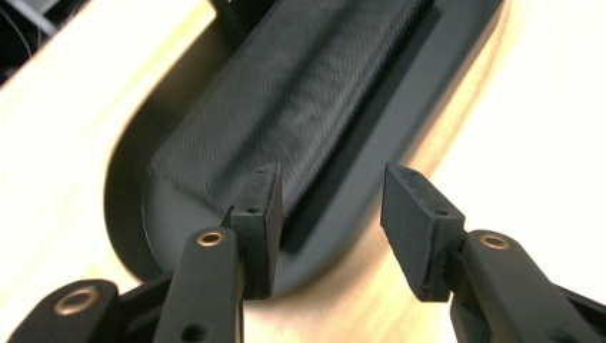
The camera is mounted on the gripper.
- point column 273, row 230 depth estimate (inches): 3.2
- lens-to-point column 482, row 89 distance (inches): 6.8
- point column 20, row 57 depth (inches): 50.0
